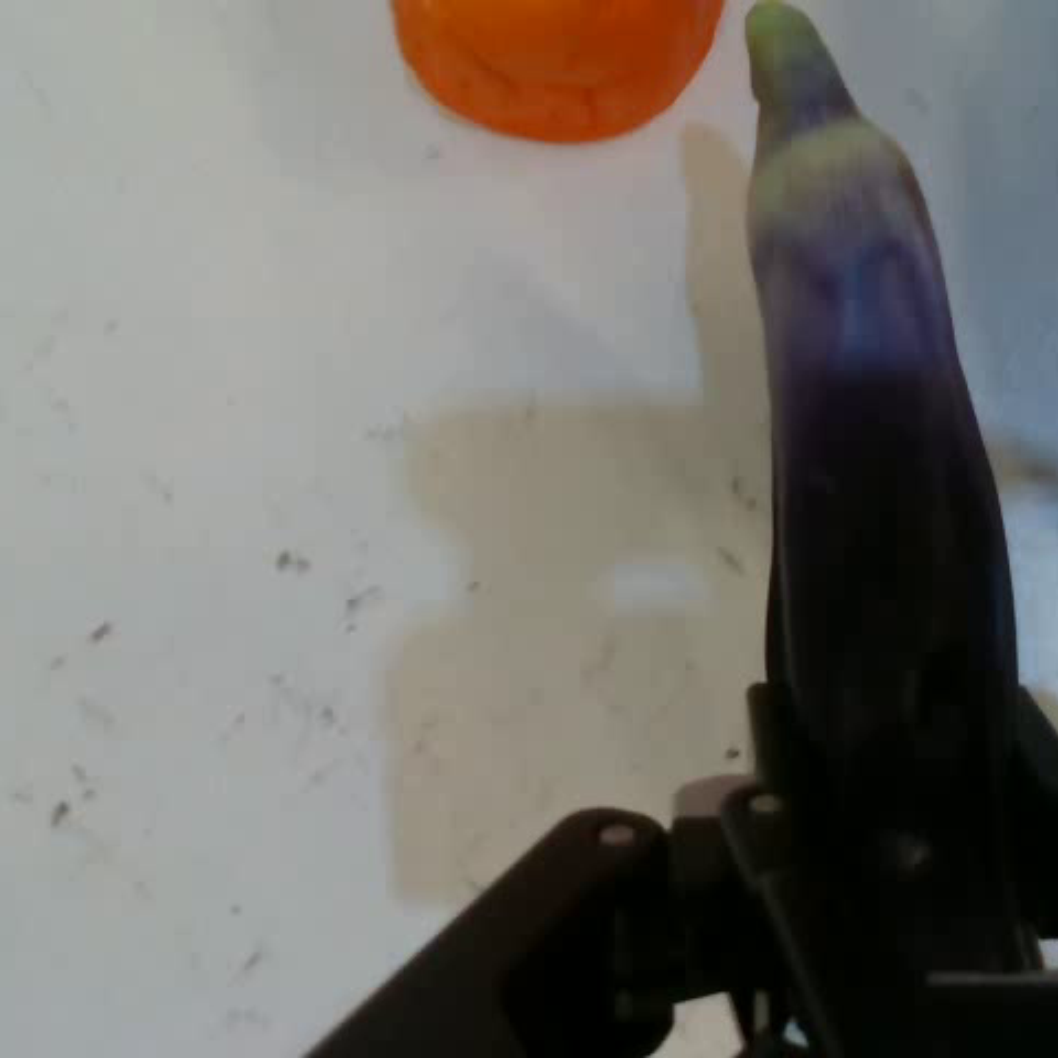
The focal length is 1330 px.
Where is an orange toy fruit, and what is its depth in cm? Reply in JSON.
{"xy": [565, 71], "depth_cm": 22.2}
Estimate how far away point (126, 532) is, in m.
0.269
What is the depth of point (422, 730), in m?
0.259
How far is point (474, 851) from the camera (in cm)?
25.7
